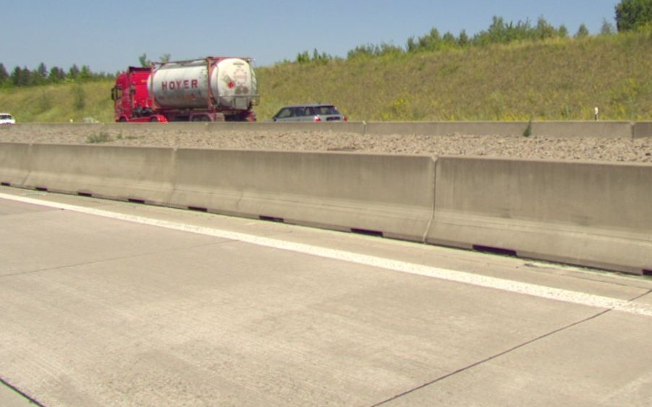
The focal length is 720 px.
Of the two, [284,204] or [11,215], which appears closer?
[284,204]

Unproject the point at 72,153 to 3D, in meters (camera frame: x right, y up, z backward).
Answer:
(-5.25, 1.06, -15.85)

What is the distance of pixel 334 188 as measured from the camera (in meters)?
9.85

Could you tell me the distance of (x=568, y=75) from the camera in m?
36.4

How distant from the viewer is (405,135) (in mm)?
13122

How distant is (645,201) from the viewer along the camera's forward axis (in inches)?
257

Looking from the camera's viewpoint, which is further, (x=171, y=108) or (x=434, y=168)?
(x=171, y=108)

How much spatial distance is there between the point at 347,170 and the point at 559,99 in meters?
27.8

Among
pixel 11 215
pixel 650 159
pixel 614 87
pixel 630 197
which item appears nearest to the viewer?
pixel 630 197

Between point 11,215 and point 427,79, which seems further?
point 427,79

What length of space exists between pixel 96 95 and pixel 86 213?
72.7m

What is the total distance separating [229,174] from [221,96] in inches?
1006

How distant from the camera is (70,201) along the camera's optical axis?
14028 millimetres

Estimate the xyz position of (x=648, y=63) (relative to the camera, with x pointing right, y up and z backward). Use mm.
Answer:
(15911, 6588, -33388)

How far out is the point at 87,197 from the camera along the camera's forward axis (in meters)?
14.5

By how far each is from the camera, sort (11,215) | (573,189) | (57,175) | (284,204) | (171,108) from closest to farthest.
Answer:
(573,189), (284,204), (11,215), (57,175), (171,108)

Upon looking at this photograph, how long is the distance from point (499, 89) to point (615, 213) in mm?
33043

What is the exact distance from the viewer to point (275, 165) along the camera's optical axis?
10.9 m

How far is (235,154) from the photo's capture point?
11.6m

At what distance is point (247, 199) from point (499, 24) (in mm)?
70149

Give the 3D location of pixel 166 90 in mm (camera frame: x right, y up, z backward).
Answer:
(-9195, 6444, -42830)

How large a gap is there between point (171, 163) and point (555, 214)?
775 centimetres

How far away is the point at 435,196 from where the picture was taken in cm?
850
